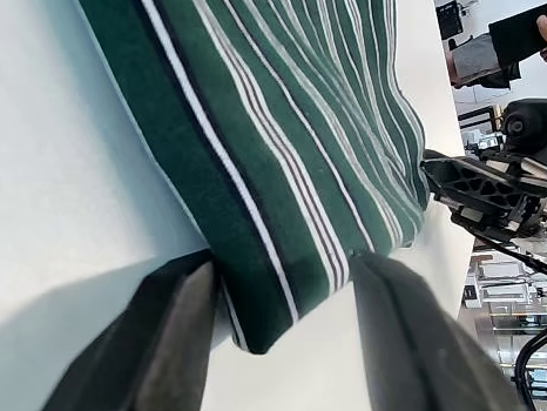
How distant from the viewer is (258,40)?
127 millimetres

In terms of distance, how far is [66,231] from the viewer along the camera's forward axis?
76 mm

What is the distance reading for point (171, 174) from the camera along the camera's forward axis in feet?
0.301

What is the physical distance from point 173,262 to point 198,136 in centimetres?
3.2

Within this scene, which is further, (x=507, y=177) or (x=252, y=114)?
(x=507, y=177)

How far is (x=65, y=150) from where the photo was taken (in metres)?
0.079

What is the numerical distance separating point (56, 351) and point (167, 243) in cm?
3.3

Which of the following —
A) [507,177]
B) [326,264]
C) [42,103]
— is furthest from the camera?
[507,177]

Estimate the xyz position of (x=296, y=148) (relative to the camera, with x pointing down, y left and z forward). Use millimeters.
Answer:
(-18, -7, 112)

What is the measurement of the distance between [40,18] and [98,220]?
0.149ft

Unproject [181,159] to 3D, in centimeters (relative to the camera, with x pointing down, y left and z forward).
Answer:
(-1.2, 2.3, 9.0)

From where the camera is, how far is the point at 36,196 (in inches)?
2.87

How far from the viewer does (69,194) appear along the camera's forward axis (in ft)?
0.256

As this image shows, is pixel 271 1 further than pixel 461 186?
No

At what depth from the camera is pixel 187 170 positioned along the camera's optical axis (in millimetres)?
90

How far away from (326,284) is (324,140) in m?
0.056

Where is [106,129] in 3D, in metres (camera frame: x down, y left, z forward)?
(-0.018, 0.040, 0.087)

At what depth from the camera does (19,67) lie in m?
0.074

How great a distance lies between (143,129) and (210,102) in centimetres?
1.8

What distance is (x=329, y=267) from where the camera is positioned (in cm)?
10.3

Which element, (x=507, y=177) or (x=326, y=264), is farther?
(x=507, y=177)

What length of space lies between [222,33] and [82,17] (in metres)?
0.034

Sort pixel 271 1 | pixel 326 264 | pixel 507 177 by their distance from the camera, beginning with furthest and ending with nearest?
1. pixel 507 177
2. pixel 271 1
3. pixel 326 264
